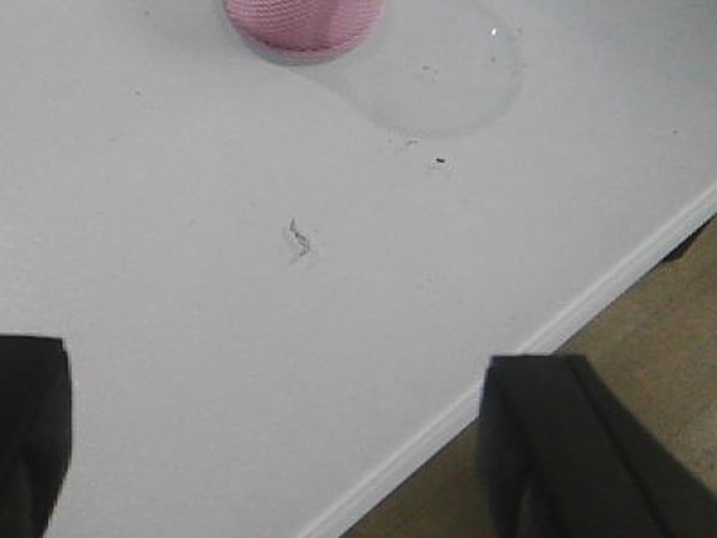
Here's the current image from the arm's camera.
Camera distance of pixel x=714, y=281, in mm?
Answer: 1220
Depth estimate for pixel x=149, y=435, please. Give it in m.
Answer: 0.330
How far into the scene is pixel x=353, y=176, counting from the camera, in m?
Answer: 0.387
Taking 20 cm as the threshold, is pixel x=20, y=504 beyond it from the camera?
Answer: No.
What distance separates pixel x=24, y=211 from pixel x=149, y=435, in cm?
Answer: 11.1
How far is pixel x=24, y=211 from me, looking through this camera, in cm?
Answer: 36.3
